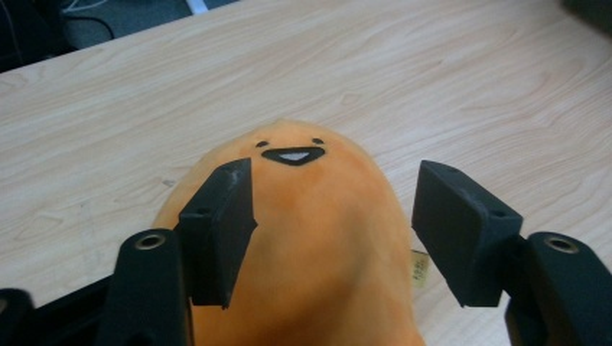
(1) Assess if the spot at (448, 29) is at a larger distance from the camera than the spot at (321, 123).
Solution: Yes.
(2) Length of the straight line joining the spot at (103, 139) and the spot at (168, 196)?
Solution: 9.2 cm or so.
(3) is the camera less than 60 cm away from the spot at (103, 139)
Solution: Yes.
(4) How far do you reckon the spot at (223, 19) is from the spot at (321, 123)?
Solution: Around 18.5 cm, point to point.
